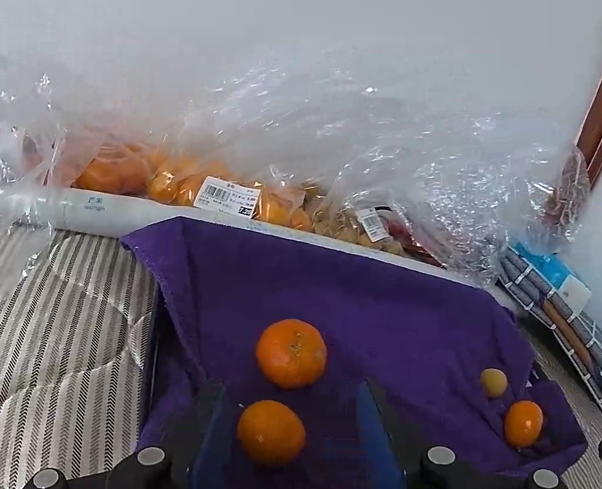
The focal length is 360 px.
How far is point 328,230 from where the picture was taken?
14.46 inches

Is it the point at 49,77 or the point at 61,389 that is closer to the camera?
the point at 61,389

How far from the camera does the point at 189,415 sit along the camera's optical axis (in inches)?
3.40

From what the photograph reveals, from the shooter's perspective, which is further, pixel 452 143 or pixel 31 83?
pixel 452 143

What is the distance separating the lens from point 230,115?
365mm

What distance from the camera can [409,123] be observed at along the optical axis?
1.363 feet

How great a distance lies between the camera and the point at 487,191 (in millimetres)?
380

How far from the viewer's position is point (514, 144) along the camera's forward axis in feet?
1.156

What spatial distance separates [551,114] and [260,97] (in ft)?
1.723

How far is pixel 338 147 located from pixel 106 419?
0.353 meters

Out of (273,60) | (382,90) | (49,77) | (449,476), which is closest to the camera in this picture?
(449,476)

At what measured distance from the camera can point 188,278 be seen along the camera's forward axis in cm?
22.0

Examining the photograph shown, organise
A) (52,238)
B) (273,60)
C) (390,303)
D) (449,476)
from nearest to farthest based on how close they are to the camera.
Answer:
(449,476) < (52,238) < (390,303) < (273,60)

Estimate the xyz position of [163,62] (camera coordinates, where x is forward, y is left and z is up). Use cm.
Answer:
(34.0, 14.6, 20.3)

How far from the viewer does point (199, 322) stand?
0.219 m

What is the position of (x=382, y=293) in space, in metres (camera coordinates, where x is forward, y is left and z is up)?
(0.315, -0.073, -0.042)

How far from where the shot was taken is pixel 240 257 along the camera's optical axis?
268mm

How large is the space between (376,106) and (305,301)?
0.268 m

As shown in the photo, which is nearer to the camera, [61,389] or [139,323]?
[61,389]

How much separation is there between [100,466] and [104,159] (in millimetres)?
273

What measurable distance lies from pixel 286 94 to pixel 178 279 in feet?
0.856

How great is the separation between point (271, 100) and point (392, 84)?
0.161 metres

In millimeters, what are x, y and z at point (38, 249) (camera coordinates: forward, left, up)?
(223, 198, 3)
